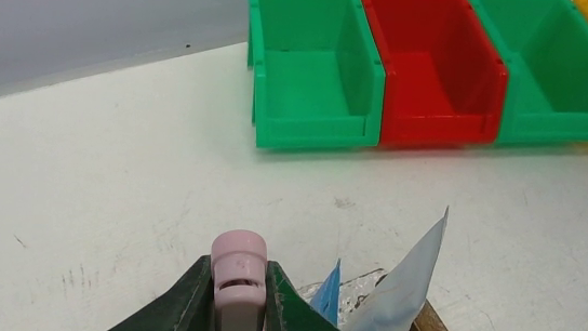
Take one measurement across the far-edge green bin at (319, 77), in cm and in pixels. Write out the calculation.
True size ~ 12.1 cm
Opposite edges: (253, 68), (383, 68)
Apparent size = 383 - 253 = 130 px
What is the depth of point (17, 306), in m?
0.342
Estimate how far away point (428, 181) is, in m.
0.428
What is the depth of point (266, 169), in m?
0.426
